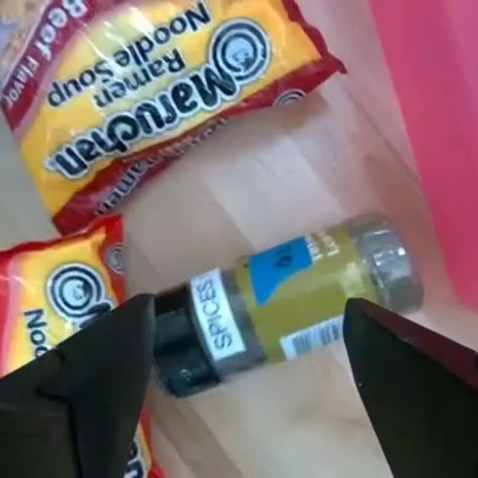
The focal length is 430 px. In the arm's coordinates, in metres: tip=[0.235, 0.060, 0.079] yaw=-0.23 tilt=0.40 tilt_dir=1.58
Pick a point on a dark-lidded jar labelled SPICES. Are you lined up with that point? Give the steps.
Dark-lidded jar labelled SPICES: at (254, 314)
Going straight down, the gripper lands at: (253, 294)
Offset right in the image ≈ 0.000 m
Offset up in the image ≈ -0.007 m
Image right, in the arm's axes = (cos(yaw), sin(yaw)) = (cos(-0.23), sin(-0.23)) = (0.974, -0.228)
Image up, in the arm's axes = (-sin(yaw), cos(yaw)) = (0.228, 0.974)
Move = offset right × image right + offset up × image up = 0.000 × (0.974, -0.228) + (-0.007) × (0.228, 0.974) = (-0.002, -0.007) m
Target = tip + move = (0.235, 0.060) + (-0.002, -0.007) = (0.233, 0.053) m
Distance to move = √((-0.002)² + (-0.007)²) = 0.007 m
Lined up (within 0.02 m)? 0.007 < 0.02, so yes
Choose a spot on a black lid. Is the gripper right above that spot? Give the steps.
Black lid: at (189, 376)
Going straight down, the gripper lands at: (253, 294)
Offset right in the image ≈ -0.025 m
Offset up in the image ≈ -0.033 m
Image right, in the arm's axes = (cos(yaw), sin(yaw)) = (cos(-0.23), sin(-0.23)) = (0.974, -0.228)
Image up, in the arm's axes = (-sin(yaw), cos(yaw)) = (0.228, 0.974)
Move = offset right × image right + offset up × image up = -0.025 × (0.974, -0.228) + (-0.033) × (0.228, 0.974) = (-0.032, -0.026) m
Target = tip + move = (0.235, 0.060) + (-0.032, -0.026) = (0.203, 0.034) m
Distance to move = √((-0.032)² + (-0.026)²) = 0.041 m
Lined up (within 0.02 m)? 0.041 ≥ 0.02, so no
